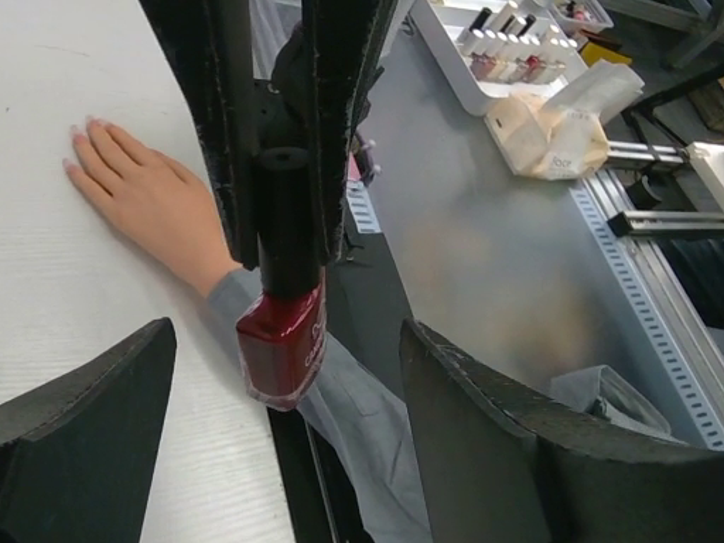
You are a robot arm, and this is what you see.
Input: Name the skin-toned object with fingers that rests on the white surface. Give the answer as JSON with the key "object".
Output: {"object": "hand"}
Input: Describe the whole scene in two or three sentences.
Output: A dark gripper holds a small bottle of red nail polish by its black cap above a work area. Below it, a hand with a grey sleeve rests on a white surface beside a grey metallic area. A white tray of nail polish bottles and a clear plastic bag sit toward the upper right.
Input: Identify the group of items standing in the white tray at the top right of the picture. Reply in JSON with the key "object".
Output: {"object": "nail polish bottles"}
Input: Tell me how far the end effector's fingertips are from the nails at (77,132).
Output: I estimate 422 millimeters.
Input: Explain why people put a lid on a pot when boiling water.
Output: A lid traps heat and steam, so the water boils faster and uses less energy.
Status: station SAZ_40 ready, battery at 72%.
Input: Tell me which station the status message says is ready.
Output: Station SAZ_40
